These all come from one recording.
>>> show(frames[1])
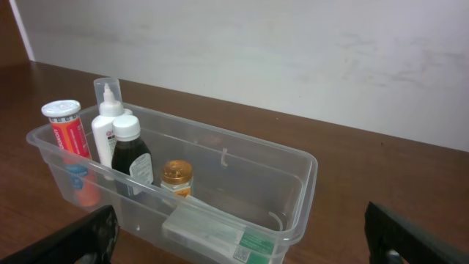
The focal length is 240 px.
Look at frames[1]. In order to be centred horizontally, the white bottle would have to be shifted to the right.
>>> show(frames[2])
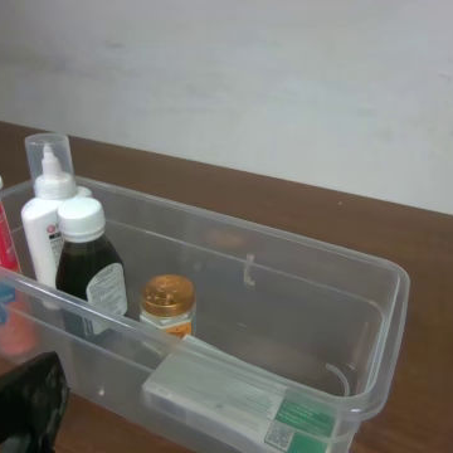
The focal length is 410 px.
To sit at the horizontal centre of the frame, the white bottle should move right.
